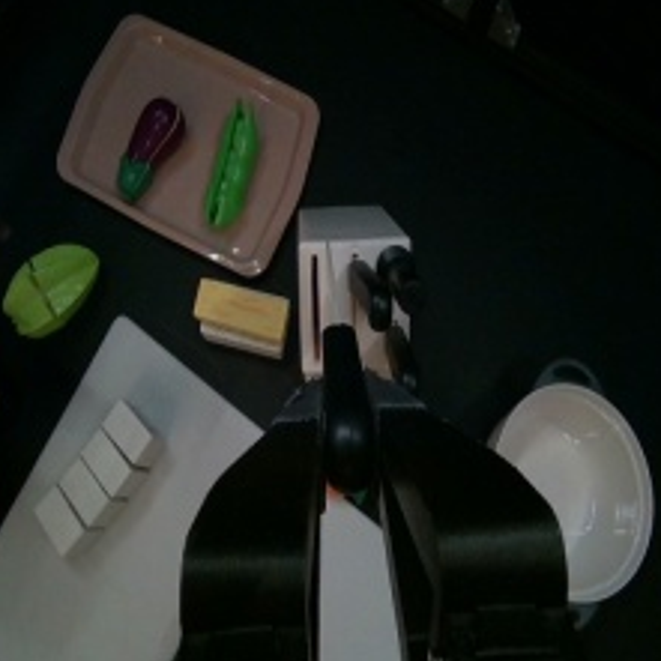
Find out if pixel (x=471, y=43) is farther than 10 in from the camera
yes
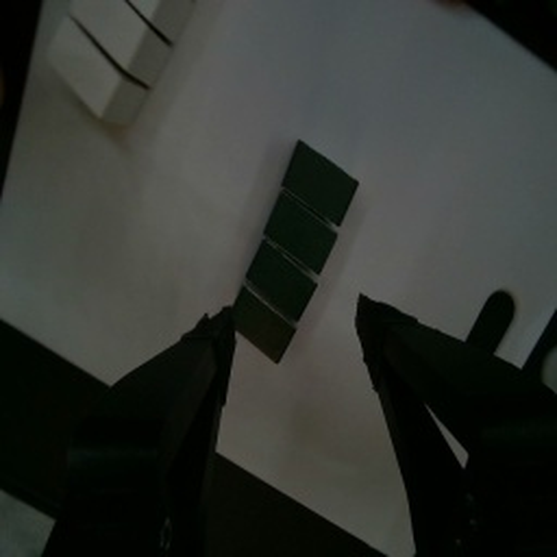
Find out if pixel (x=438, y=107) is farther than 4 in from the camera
yes
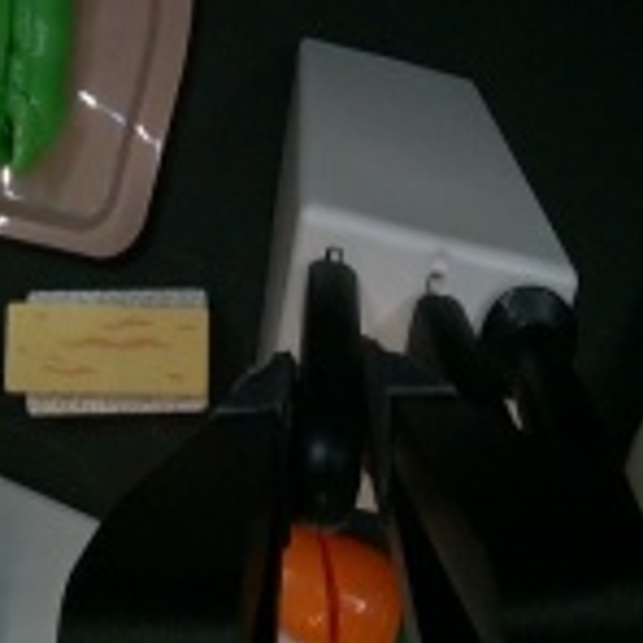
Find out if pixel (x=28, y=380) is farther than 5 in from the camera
yes
